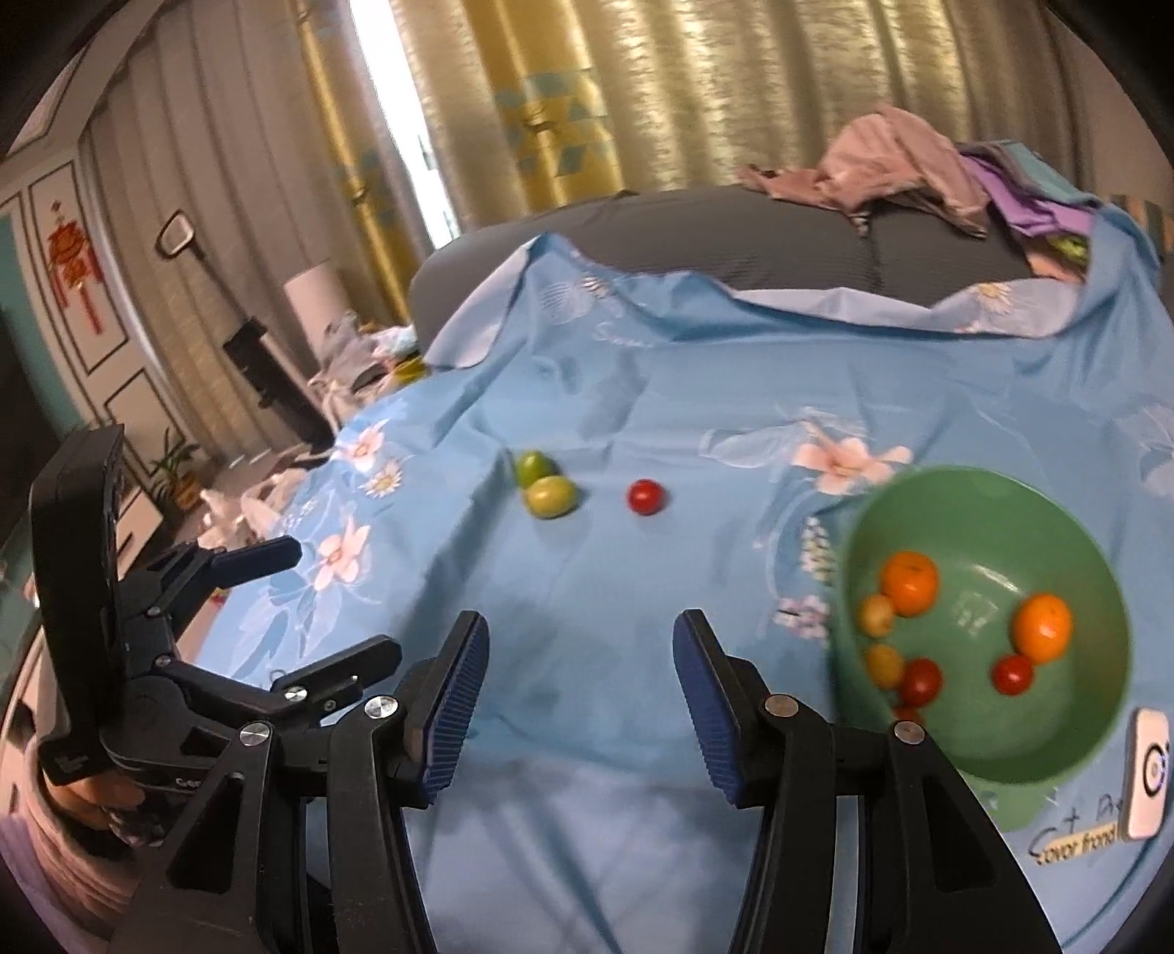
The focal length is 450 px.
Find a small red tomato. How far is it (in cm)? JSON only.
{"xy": [923, 677], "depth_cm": 18.2}
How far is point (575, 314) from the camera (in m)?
0.617
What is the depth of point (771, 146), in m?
0.695
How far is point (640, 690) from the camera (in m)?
0.256
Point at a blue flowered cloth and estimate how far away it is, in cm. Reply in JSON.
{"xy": [580, 826], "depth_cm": 18.8}
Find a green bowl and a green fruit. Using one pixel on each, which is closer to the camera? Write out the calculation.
Green bowl: pixel (943, 521), depth ≈ 22.9 cm
Green fruit: pixel (552, 498), depth ≈ 37.7 cm
Comparison: 22.9 < 37.7
Closer to the camera: green bowl
